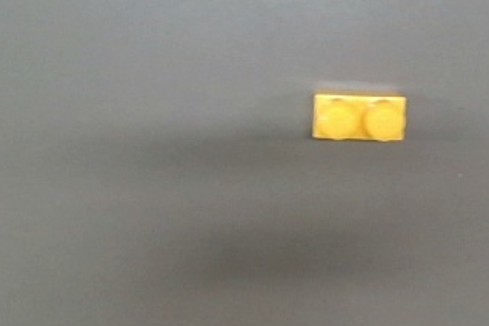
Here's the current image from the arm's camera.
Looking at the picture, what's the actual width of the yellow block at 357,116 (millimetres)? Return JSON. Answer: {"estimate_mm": 31}
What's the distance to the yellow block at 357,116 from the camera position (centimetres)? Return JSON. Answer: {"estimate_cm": 41.3}
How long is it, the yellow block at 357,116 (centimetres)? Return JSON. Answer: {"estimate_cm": 6.2}
